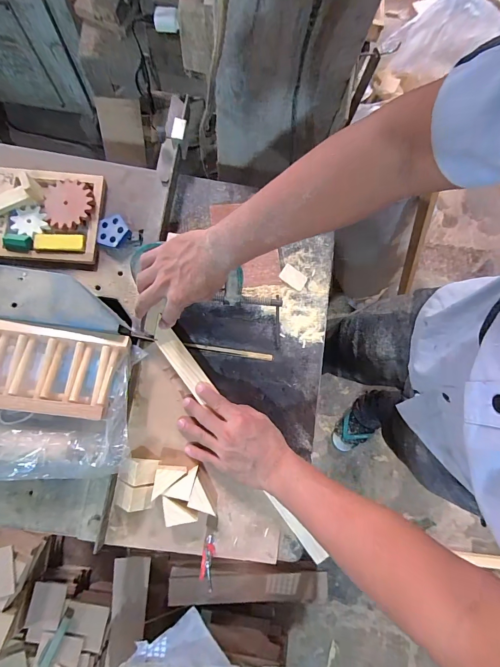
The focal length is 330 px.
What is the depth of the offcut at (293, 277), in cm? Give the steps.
Edges: (281, 270), (304, 286)
Actual span ~ 5.0 cm
Apparent span = sqrt((304 - 281)**2 + (286 - 270)**2) = 28 px
Depth = focal length * actual span / apparent span = 330 * 5.0 / 28 = 58.9 cm
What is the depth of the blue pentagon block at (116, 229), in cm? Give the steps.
Edges: (97, 233), (131, 233)
Actual span ~ 5.6 cm
Apparent span = 131 - 97 = 34 px
Depth = focal length * actual span / apparent span = 330 * 5.6 / 34 = 54.4 cm
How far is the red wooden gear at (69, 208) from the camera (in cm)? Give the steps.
Edges: (43, 205), (94, 205)
Actual span ~ 8.7 cm
Apparent span = 94 - 43 = 51 px
Depth = focal length * actual span / apparent span = 330 * 8.7 / 51 = 56.3 cm
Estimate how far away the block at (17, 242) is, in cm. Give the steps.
Edges: (2, 241), (32, 244)
Actual span ~ 4.9 cm
Apparent span = sqrt((32 - 2)**2 + (244 - 241)**2) = 30 px
Depth = focal length * actual span / apparent span = 330 * 4.9 / 30 = 53.9 cm
